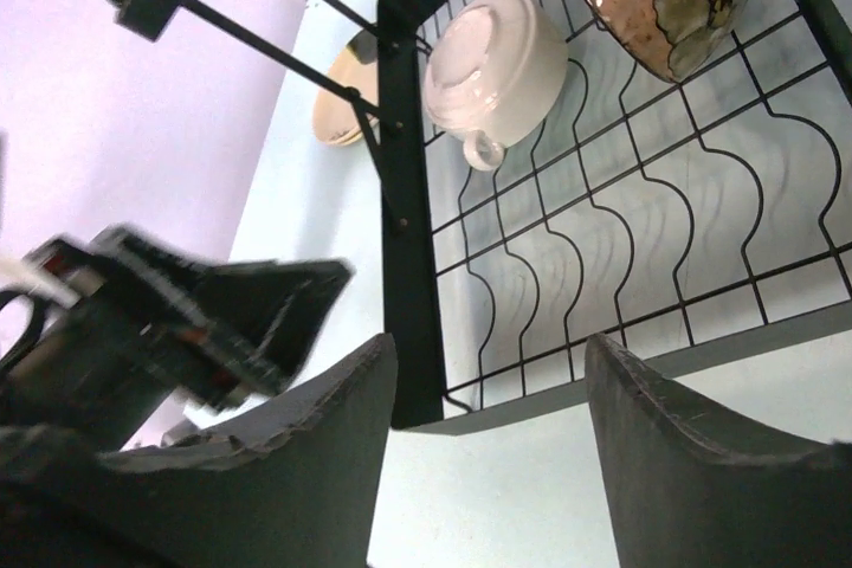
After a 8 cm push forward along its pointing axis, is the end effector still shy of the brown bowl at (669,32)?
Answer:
Yes.
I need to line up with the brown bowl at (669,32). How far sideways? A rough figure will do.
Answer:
8 cm right.
